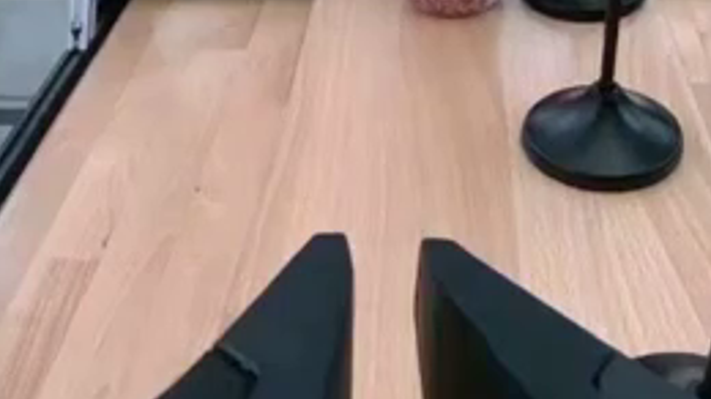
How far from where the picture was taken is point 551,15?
0.484 meters

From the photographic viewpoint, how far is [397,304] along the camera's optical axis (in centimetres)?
33.7

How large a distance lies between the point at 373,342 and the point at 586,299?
8.1 centimetres

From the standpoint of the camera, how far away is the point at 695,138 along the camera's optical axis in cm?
40.0

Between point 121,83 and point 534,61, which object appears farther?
point 121,83

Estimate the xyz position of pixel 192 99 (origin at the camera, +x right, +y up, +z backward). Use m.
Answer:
(-0.132, 0.082, -0.709)

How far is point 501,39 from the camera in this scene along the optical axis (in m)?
0.471

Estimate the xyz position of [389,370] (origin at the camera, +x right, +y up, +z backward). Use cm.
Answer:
(1.1, -5.8, -31.4)

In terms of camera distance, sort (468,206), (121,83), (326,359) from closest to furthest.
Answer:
(326,359), (468,206), (121,83)

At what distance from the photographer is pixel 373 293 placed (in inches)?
13.47

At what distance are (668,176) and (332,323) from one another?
1.082 ft

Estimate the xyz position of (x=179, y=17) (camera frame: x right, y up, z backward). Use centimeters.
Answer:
(-16.6, 17.1, -81.6)

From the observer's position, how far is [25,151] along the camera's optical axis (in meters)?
0.675

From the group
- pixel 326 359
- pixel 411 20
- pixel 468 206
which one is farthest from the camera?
pixel 411 20

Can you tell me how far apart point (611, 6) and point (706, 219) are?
0.313ft

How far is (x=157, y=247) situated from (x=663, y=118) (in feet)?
1.088

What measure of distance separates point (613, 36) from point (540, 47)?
0.298 ft

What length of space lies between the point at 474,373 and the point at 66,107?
0.688m

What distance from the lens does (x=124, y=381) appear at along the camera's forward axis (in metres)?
0.502

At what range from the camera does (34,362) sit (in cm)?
51.7

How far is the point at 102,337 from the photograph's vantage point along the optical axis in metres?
0.527

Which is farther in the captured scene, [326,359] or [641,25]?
[641,25]

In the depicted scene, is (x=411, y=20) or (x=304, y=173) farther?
(x=411, y=20)
